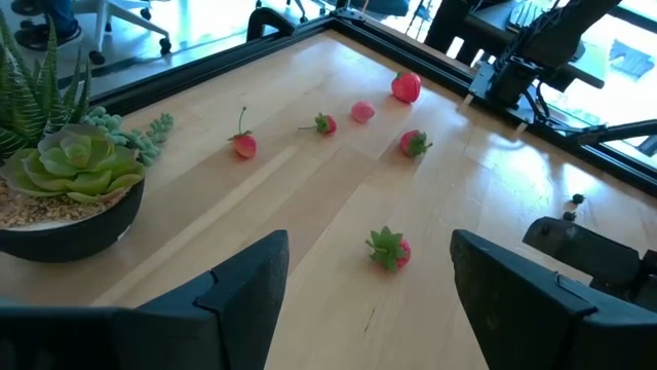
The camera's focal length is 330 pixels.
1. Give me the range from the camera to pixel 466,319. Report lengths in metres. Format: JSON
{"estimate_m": 0.299}
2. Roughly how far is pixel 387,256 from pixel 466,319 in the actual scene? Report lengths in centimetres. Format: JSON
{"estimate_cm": 9.2}
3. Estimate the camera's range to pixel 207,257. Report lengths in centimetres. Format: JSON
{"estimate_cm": 26.7}
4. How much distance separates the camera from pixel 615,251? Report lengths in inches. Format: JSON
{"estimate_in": 7.2}
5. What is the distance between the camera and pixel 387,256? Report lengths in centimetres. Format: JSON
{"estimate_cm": 29.7}
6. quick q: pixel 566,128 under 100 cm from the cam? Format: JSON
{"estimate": true}
